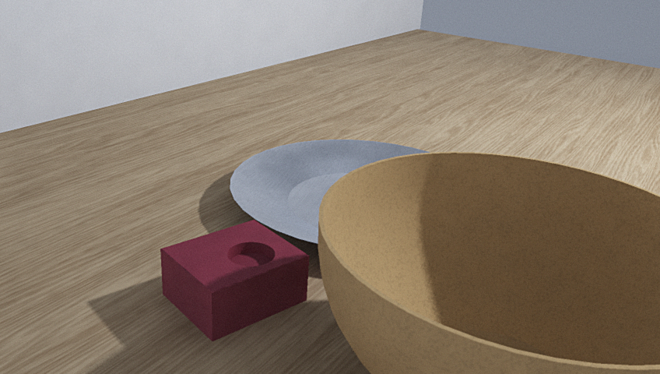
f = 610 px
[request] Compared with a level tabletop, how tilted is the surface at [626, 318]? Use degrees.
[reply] 53
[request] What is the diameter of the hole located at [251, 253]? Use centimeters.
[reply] 2.9
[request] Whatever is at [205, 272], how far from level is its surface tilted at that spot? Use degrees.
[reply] 0
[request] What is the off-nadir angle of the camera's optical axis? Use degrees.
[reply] 66
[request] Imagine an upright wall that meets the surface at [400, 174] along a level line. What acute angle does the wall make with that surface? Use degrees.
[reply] 3
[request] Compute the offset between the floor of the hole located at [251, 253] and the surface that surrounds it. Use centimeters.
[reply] 0.8
